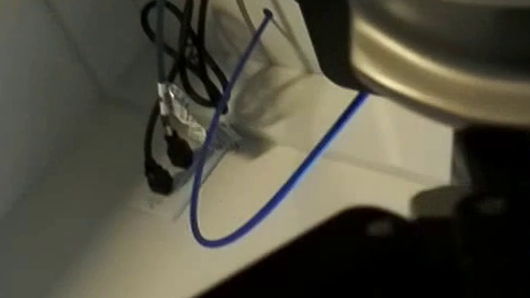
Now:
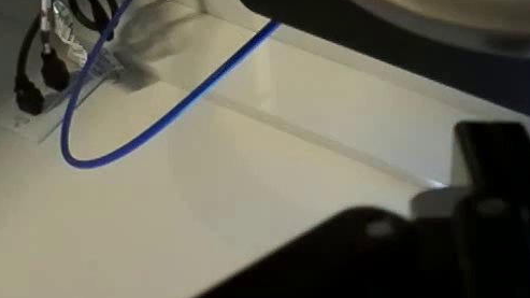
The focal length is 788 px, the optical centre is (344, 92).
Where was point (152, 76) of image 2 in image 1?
[269, 142]
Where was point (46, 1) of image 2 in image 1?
[162, 87]
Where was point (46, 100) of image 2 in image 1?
[175, 179]
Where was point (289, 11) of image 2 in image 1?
hidden
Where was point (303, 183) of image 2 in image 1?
hidden
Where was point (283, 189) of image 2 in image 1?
hidden
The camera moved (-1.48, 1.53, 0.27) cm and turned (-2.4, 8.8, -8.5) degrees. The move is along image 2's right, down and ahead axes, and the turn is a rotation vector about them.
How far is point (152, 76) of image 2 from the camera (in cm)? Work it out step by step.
In image 1: (269, 142)
Lens distortion: small
Without the rotation = (269, 142) rotated by (2.4, -8.8, 8.5) degrees = (140, 89)
Disparity in y = 89 − 76 = 13 px
Pixels from centre = 89 − 92 = -3 px
Depth = (focal length × move down − pixels from centre × move ahead) / disparity = (788 × 1.53 − (-3) × 0.27) / 13 = (1205.64 − (-0.81)) / 13 = 1206.45 / 13 = 92.8 cm
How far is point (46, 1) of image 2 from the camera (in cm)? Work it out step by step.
In image 1: (162, 87)
Lens distortion: small
Without the rotation = (162, 87) rotated by (2.4, -8.8, 8.5) degrees = (34, 15)
Disparity in y = 15 − 1 = 14 px
Pixels from centre = 15 − 92 = -77 px
Depth = (focal length × move down − pixels from centre × move ahead) / disparity = (788 × 1.53 − (-77) × 0.27) / 14 = (1205.64 − (-20.79)) / 14 = 1226.43 / 14 = 87.6 cm
